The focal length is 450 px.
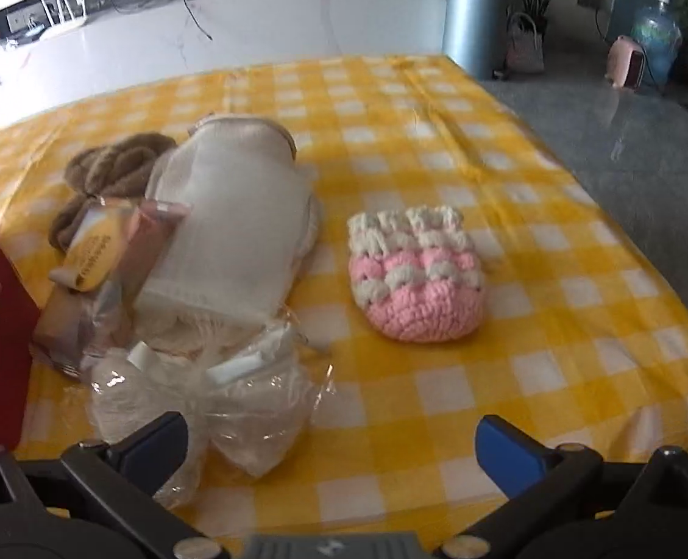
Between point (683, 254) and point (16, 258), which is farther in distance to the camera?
point (683, 254)

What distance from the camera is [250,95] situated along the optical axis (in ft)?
1.750

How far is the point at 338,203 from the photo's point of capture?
38.2 cm

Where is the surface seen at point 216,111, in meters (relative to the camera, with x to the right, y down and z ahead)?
(-0.152, -0.202, 0.508)

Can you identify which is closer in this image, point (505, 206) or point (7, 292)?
point (7, 292)

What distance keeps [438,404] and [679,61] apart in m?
2.644

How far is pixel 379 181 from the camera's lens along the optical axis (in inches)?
15.93

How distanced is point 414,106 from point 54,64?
1575 millimetres

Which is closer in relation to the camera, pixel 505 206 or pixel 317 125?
pixel 505 206

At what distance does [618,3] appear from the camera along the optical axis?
1.677 meters

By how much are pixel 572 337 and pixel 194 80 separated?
56.1 centimetres

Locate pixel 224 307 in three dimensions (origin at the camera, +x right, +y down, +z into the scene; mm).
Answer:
(-72, 17, 272)

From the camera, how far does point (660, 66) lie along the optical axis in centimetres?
166.4

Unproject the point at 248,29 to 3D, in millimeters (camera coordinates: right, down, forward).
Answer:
(-337, -910, 1458)

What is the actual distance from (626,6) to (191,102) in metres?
2.318

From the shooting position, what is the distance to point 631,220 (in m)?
1.023

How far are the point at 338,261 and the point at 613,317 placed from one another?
209 mm

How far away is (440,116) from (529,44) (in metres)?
1.401

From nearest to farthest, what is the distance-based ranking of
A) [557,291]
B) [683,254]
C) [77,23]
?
[557,291] < [683,254] < [77,23]

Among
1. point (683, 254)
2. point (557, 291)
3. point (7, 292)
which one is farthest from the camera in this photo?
point (683, 254)

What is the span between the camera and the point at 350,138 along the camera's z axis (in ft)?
1.499

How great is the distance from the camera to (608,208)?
1.056 metres

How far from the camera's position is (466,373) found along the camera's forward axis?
271mm
